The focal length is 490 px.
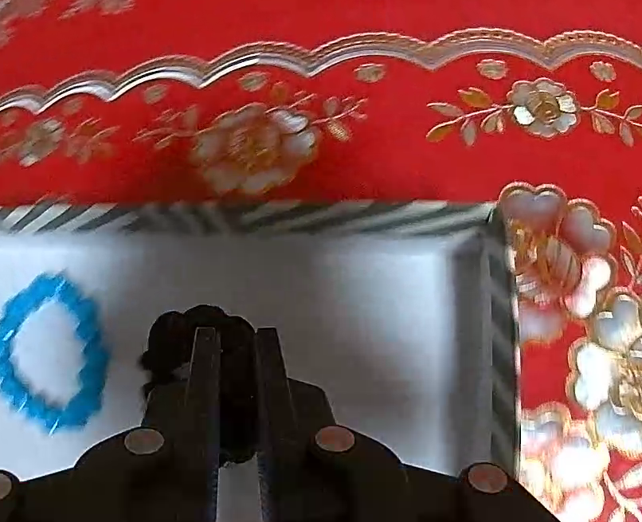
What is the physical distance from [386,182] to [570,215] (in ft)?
0.228

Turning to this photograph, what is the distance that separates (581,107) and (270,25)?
14.5 cm

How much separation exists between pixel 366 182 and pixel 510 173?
2.14 inches

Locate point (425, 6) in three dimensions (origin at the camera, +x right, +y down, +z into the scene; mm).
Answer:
(52, -112, 199)

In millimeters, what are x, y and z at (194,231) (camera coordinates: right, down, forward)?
(-41, -9, 156)

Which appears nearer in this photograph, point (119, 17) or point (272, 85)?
point (272, 85)

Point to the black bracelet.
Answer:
(168, 336)

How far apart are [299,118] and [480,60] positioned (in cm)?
8.1

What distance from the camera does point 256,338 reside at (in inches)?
4.61

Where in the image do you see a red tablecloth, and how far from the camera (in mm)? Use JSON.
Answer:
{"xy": [299, 11], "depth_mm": 211}

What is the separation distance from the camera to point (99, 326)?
0.171 metres

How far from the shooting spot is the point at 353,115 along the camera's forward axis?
0.615 ft

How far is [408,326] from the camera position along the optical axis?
0.508ft

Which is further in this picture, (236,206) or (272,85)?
(272,85)

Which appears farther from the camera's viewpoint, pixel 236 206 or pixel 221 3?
pixel 221 3

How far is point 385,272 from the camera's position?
160 mm

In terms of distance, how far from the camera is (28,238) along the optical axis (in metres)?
0.177

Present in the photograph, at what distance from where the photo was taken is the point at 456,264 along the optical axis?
154mm

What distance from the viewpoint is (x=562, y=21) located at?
18.4 cm
